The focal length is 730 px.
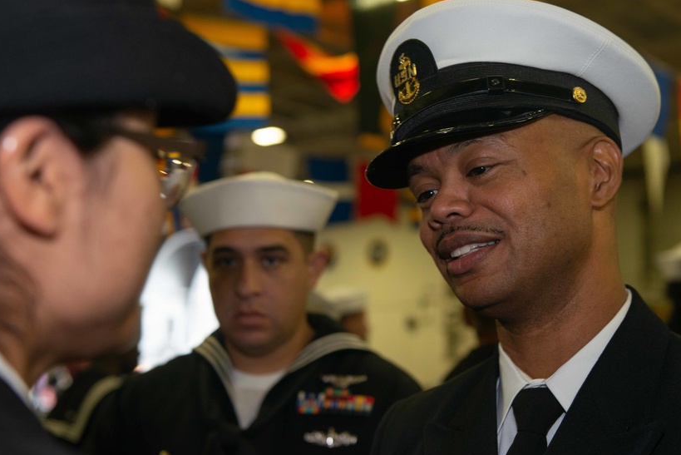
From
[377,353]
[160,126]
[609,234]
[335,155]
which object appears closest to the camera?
[160,126]

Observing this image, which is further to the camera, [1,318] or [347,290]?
[347,290]

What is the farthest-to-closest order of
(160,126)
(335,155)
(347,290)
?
1. (335,155)
2. (347,290)
3. (160,126)

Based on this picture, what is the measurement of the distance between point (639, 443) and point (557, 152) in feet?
1.85

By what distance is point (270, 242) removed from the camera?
9.11ft

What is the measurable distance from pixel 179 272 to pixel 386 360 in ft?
6.40

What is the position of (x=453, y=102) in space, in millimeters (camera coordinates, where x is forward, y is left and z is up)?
(1469, -228, 251)

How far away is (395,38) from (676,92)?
6124 millimetres

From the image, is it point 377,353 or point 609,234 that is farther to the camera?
point 377,353

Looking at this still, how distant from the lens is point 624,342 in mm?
1402

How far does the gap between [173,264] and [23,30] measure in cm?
364

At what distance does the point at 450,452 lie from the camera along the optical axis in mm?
1543

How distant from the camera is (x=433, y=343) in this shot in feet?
45.2

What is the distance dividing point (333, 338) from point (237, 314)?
359 mm

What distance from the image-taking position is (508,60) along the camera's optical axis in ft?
4.88

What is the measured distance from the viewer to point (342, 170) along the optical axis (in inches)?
287

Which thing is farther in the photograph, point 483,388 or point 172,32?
point 483,388

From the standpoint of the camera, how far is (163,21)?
84 centimetres

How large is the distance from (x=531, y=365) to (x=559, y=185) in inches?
14.9

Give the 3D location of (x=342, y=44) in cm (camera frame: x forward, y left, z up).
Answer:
(742, -3, 186)

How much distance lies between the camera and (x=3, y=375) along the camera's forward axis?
0.72 m

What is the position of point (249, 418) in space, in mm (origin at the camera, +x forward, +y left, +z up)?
(2585, 322, -679)

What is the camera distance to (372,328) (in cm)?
1406
